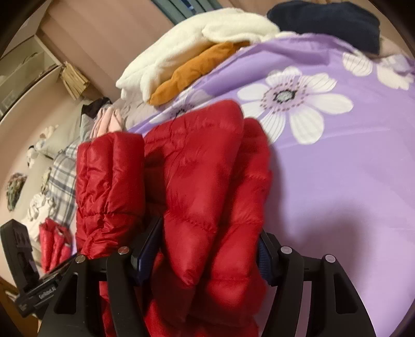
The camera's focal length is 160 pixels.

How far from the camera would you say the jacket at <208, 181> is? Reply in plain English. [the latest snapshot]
The depth is 8.9 cm.

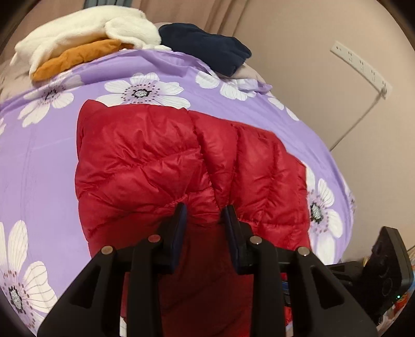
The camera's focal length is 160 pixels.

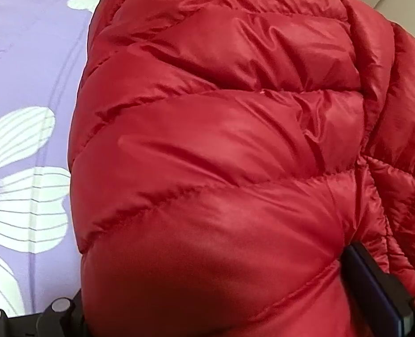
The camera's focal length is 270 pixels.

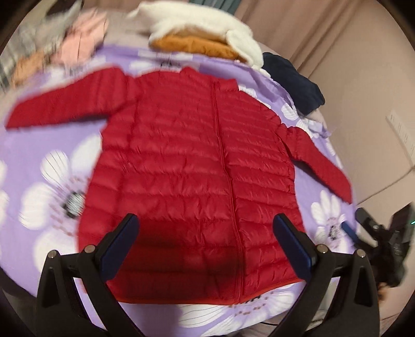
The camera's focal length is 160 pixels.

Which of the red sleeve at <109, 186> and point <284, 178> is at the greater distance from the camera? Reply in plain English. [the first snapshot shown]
It would be point <284, 178>.

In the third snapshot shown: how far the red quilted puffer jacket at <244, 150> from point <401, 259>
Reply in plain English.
Approximately 9.0 cm.

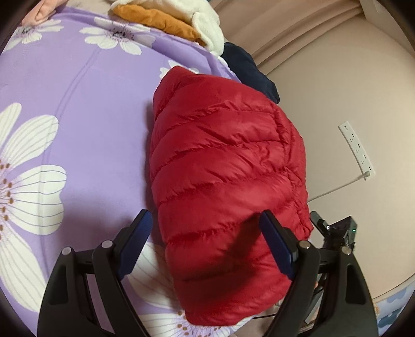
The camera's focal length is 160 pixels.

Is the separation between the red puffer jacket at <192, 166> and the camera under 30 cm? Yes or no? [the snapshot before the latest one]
yes

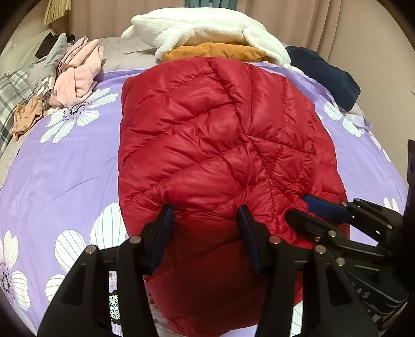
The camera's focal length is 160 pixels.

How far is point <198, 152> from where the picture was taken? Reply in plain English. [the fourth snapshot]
Depth: 24.6 cm.

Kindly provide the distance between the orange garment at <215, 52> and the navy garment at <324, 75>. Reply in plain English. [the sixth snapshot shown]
Looks like 33.9 cm.

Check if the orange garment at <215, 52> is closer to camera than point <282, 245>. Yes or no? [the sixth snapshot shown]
no

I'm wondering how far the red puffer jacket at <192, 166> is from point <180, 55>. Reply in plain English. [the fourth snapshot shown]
Around 42.2 cm, point to point.

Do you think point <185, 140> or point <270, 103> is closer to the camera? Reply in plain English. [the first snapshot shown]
It looks like point <185, 140> is nearer.

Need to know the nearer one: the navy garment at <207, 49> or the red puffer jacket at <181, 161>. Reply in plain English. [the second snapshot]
The nearer one is the red puffer jacket.

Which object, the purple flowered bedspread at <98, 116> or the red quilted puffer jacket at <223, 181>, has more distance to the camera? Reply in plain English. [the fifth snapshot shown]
Farther: the purple flowered bedspread

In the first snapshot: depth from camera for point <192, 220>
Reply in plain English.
It's about 8.5 cm away.

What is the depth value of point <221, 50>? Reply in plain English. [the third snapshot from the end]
42.8 cm from the camera.

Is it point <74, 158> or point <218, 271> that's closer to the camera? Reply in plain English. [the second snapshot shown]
Looks like point <218, 271>.

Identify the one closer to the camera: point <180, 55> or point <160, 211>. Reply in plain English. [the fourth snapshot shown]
Closer: point <160, 211>

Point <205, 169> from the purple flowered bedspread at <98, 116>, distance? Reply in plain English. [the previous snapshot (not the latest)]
They're about 18.1 cm apart.

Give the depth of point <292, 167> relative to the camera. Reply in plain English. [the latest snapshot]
Approximately 11.5 cm.

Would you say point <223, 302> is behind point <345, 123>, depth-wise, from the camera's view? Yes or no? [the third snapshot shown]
no

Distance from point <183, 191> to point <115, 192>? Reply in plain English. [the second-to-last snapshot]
That's roughly 9.2 cm.

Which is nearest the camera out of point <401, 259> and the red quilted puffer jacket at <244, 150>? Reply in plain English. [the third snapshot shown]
The red quilted puffer jacket at <244, 150>, by the look of it.

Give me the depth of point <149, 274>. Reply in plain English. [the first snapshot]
The depth is 7.2 cm.

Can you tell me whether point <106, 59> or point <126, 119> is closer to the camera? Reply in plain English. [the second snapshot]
Point <126, 119> is closer.

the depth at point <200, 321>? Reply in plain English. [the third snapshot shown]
Point <200, 321> sits about 6.1 cm away.

